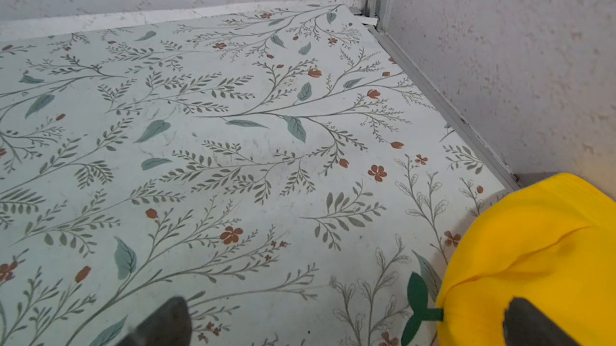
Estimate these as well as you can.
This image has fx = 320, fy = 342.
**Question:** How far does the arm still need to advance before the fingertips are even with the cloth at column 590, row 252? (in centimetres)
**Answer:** 8.7 centimeters

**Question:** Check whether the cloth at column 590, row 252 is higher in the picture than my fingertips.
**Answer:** Yes

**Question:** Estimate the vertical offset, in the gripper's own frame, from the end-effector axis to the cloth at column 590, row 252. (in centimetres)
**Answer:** Down 6.2 centimeters

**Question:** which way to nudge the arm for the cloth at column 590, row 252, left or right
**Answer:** Right

